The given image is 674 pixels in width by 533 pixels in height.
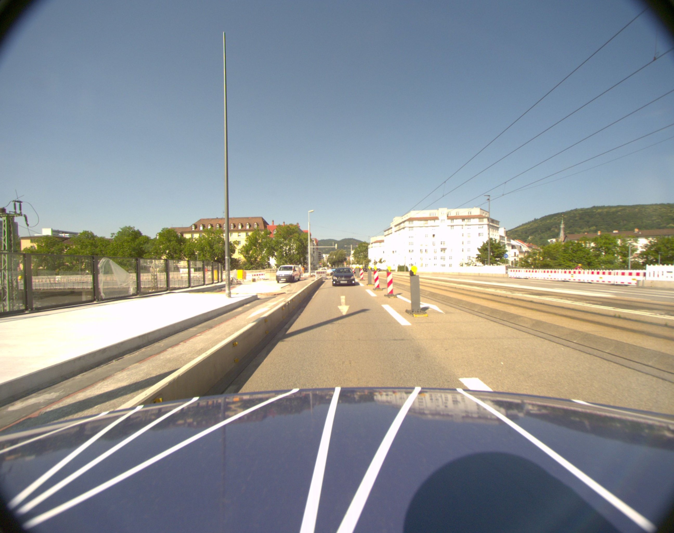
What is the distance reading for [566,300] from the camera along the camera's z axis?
29.3ft

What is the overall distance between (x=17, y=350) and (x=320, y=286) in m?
15.2

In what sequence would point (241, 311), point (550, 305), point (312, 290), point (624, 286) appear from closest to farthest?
1. point (550, 305)
2. point (241, 311)
3. point (312, 290)
4. point (624, 286)

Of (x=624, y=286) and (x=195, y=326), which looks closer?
(x=195, y=326)

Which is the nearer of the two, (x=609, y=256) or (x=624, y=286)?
(x=624, y=286)

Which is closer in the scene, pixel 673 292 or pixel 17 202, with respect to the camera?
pixel 673 292

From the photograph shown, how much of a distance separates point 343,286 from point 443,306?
10263 millimetres

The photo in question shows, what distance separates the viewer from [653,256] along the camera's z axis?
57.2 m

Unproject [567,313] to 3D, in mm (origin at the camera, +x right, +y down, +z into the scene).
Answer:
(6389, 1245, 6591)

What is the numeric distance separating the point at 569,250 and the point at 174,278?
9133 centimetres

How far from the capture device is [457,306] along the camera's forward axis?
28.1ft

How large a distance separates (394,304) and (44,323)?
437 inches

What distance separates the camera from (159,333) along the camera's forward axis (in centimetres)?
578

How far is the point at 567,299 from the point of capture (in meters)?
9.44

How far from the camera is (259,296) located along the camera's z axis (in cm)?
1452

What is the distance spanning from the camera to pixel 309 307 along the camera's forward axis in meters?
9.71

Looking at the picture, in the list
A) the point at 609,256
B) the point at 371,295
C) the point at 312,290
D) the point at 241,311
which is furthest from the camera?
the point at 609,256

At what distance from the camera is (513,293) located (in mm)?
11254

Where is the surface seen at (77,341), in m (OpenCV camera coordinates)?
(-5.65, 1.55, 5.12)

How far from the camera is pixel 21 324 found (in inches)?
251

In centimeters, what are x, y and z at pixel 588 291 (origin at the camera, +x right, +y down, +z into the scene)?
(1466, 129, 1389)

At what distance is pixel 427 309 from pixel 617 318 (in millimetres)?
4678

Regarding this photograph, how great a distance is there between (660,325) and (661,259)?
89707 millimetres
